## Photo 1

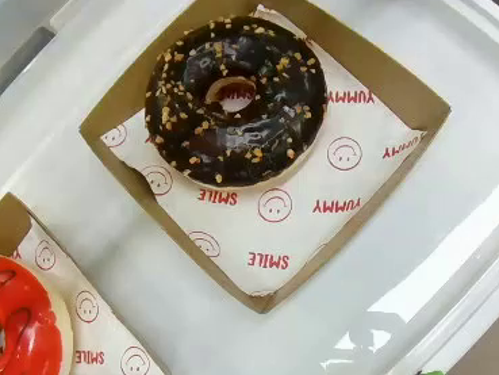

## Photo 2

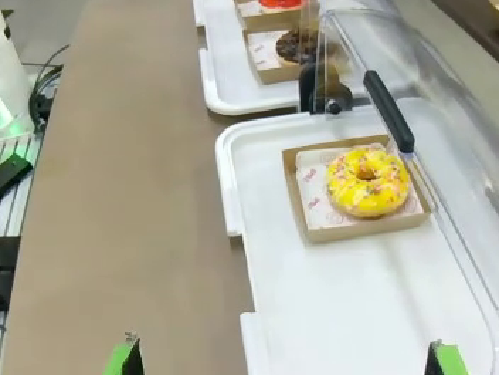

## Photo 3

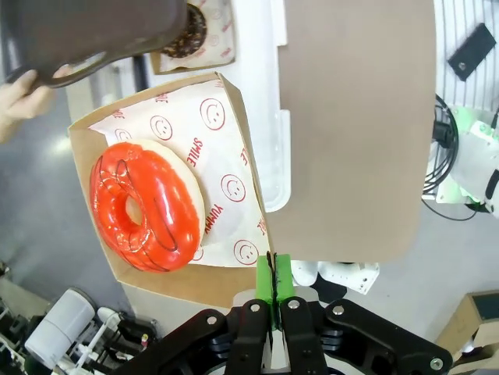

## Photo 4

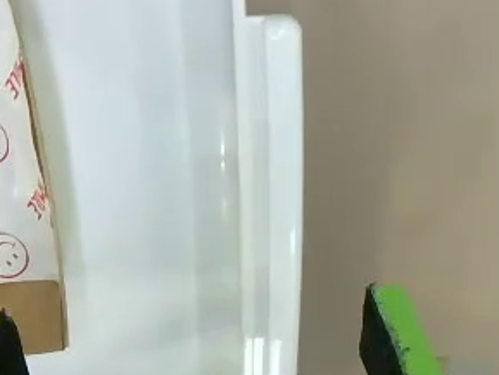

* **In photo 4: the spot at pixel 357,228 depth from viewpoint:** 22.4 cm.
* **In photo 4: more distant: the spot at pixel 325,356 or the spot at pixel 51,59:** The spot at pixel 325,356.
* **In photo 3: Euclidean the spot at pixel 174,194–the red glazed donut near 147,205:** 1.9 cm.
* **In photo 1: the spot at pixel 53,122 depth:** 29.0 cm.
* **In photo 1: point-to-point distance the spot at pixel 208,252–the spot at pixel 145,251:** 4.0 cm.
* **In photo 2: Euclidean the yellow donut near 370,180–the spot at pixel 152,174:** 27.2 cm.
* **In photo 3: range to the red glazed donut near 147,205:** 15.2 cm.
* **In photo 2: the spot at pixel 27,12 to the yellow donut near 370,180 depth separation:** 259.3 cm.
